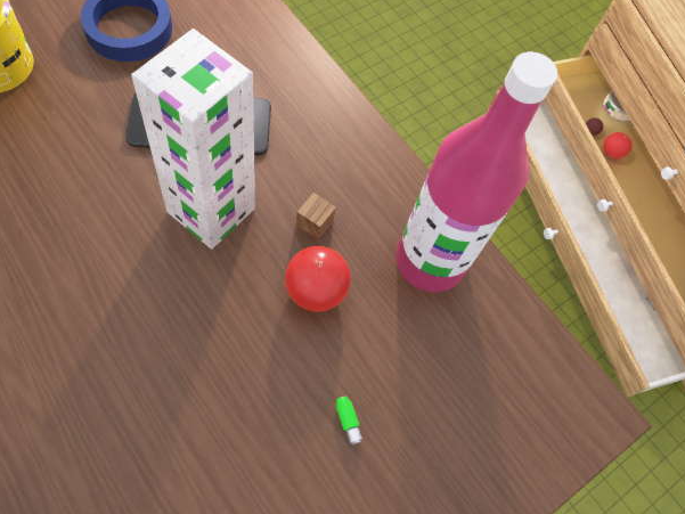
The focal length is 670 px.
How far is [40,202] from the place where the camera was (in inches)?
27.12

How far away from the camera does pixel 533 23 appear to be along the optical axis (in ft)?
6.80

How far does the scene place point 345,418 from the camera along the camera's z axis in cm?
61.7

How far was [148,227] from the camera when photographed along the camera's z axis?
691 millimetres

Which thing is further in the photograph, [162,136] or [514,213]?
[514,213]

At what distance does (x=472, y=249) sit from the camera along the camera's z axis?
60.6 centimetres

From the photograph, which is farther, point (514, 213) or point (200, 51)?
point (514, 213)

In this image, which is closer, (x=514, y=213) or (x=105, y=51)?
(x=105, y=51)

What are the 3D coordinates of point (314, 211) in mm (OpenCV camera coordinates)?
(-30, -47, 687)

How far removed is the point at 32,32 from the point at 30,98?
99 mm

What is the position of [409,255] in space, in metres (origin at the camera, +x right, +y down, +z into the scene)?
(0.066, -0.001, 0.660)

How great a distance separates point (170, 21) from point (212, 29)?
0.172ft

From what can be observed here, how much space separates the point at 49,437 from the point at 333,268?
29.7 cm

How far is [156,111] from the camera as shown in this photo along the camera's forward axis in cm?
52.0

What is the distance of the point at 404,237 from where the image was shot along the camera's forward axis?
66.7cm

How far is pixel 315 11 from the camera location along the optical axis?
2.00 meters

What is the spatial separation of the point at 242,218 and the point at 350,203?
120 millimetres
